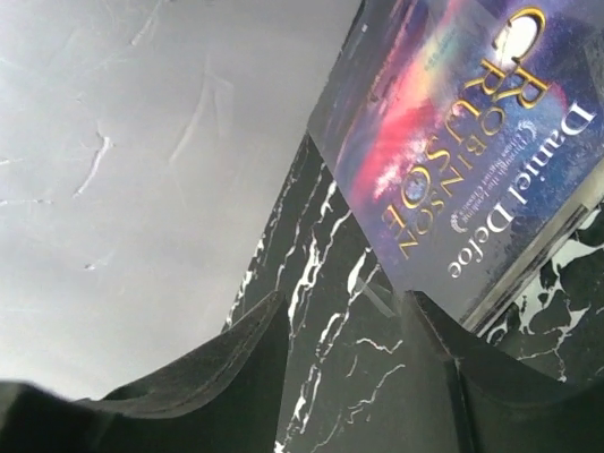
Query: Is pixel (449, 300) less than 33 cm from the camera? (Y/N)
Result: Y
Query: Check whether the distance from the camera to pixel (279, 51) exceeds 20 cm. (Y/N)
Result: Y
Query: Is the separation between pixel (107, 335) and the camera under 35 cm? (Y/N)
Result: N
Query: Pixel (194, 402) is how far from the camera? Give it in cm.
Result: 6.6 cm
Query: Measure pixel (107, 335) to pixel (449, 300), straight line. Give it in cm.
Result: 38.2 cm
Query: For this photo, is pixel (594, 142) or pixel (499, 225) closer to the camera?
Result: pixel (594, 142)
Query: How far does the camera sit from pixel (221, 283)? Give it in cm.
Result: 49.0 cm
